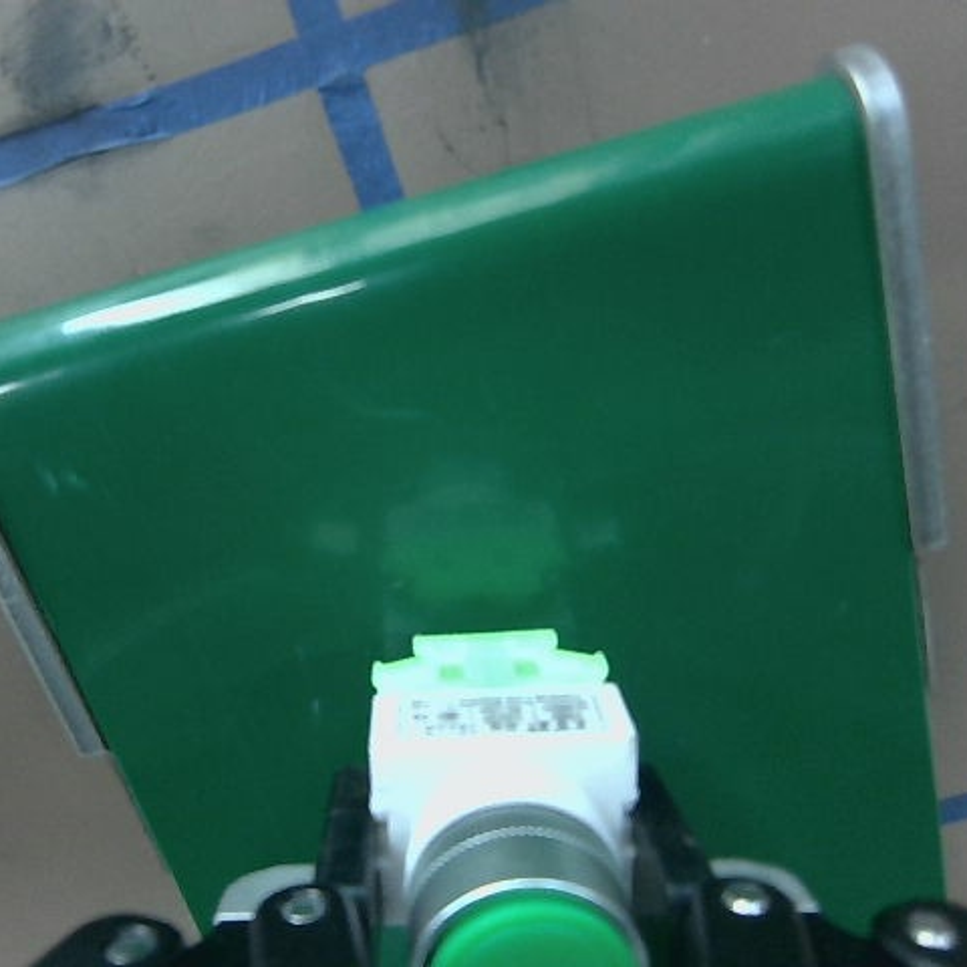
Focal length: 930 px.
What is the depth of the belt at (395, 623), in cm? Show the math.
Physical size ≈ 15.9 cm
Edges: (65, 722), (938, 461)
Apparent size = sqrt((938 - 65)^2 + (722 - 461)^2) = 911 px
Distance from the camera = focal length * physical size / apparent size = 930 * 15.9 / 911 = 16.2 cm
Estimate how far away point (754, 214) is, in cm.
14.1
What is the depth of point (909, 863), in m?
0.186
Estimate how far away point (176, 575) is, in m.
0.162
